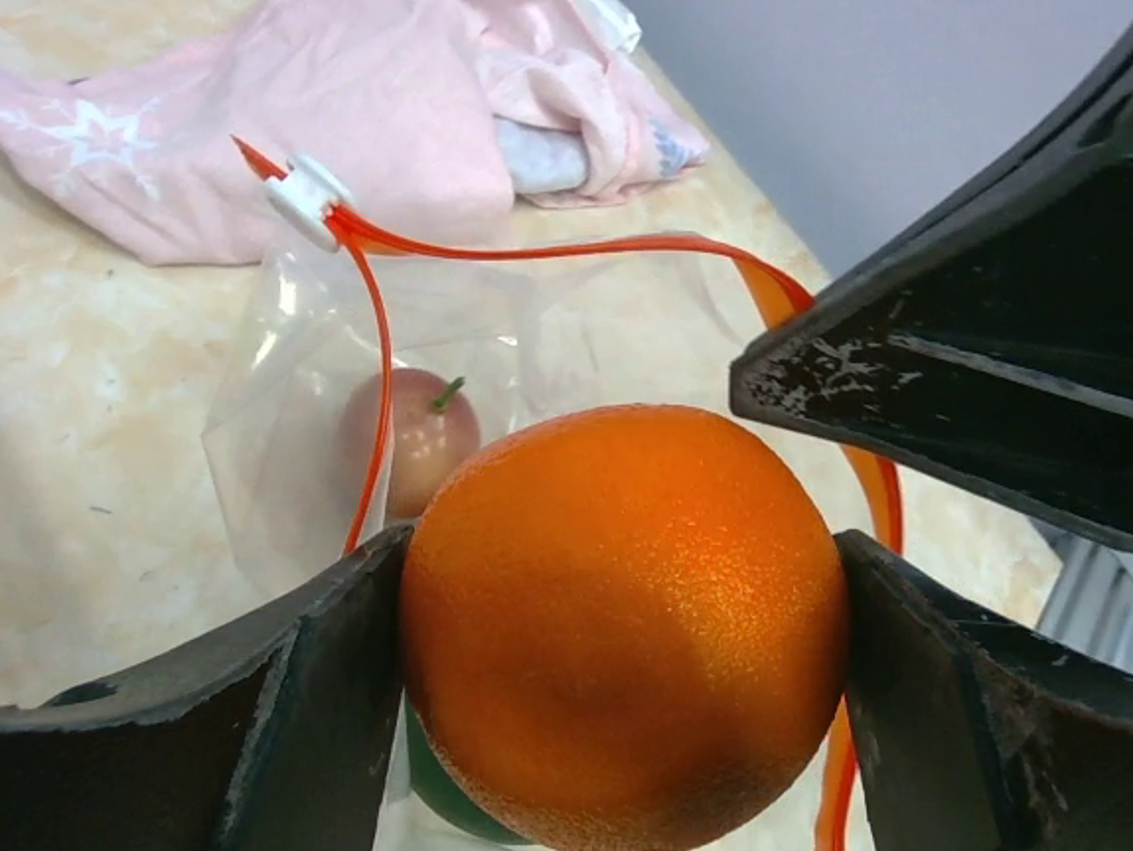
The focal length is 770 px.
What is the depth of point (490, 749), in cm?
10.6
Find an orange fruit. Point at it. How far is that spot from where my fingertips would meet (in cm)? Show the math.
Where the fingertips would meet: pixel (627, 551), depth ≈ 14.9 cm
Orange fruit: pixel (626, 609), depth ≈ 10.3 cm
Forward = object depth − fingertip depth = 10.3 − 14.9 = -4.6 cm
Right of the fingertips ≈ 0.0 cm
Down from the fingertips ≈ 0.2 cm
Distance = √(forward² + right² + down²) = √((-4.6)² + 0.0² + 0.2²) = 4.6 cm
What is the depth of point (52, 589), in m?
0.27
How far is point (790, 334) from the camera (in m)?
0.14
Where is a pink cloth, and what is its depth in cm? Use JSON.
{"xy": [381, 76], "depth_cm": 37.2}
